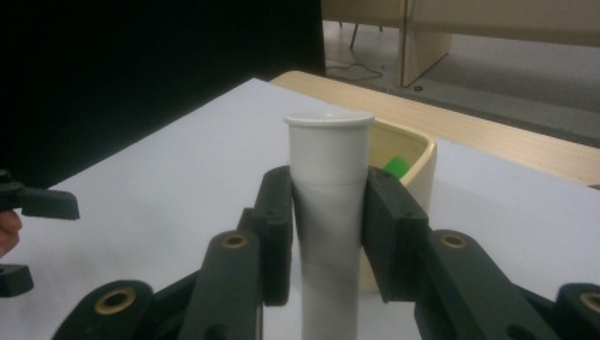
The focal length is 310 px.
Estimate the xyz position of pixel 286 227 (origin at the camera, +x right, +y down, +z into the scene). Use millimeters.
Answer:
(-3, 13, 68)

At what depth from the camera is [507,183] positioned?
1.034 ft

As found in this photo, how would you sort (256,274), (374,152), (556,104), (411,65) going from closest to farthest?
1. (256,274)
2. (374,152)
3. (556,104)
4. (411,65)

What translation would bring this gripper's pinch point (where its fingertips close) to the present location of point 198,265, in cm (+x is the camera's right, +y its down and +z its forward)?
(-10.6, 8.6, 18.3)

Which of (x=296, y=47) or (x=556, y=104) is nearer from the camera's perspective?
(x=296, y=47)

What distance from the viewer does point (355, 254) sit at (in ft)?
0.276

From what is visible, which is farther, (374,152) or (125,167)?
(125,167)

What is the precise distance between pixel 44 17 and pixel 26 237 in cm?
44.4

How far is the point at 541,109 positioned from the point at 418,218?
6.231 ft

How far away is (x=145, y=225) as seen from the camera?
34.7 centimetres

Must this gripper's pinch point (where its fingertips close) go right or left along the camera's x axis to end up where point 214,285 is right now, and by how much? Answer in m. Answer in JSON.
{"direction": "left", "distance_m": 0.024}

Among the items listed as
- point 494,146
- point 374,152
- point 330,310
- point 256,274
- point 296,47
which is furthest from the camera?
point 296,47

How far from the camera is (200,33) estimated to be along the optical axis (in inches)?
32.97

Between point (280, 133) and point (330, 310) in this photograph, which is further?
point (280, 133)

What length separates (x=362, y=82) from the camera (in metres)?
1.987

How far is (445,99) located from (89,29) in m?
1.656

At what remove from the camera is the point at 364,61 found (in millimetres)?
2242

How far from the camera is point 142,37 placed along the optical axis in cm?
71.3

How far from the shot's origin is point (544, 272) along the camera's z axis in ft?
0.793

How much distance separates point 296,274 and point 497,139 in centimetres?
31.7

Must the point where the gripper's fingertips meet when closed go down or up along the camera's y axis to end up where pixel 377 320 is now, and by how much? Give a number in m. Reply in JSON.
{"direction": "down", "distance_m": 0.109}

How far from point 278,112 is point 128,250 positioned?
28.4cm

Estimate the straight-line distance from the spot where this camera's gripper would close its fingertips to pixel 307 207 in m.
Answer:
0.031

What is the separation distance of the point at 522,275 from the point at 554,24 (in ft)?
4.988

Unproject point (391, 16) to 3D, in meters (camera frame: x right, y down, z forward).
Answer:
(0.502, -0.841, 1.678)

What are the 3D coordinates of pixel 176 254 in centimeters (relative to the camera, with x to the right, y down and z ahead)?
(-12.5, 8.5, 31.1)

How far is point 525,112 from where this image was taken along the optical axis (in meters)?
1.523
